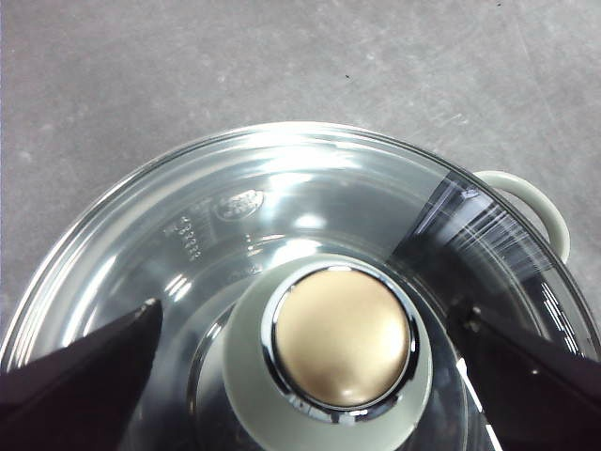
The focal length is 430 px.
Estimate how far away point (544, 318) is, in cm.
20.4
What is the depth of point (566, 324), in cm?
20.0
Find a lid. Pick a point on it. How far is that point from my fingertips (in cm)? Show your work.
Where the fingertips would meet: pixel (307, 312), depth ≈ 13.3 cm
Lid: pixel (240, 204), depth ≈ 22.1 cm
Forward = object depth − fingertip depth = 22.1 − 13.3 = 8.8 cm
Right of the fingertips ≈ -3.4 cm
Down from the fingertips ≈ -3.8 cm
Total distance = √(forward² + right² + down²) = √(8.8² + (-3.4)² + (-3.8)²) = 10.2 cm
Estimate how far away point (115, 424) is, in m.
0.105
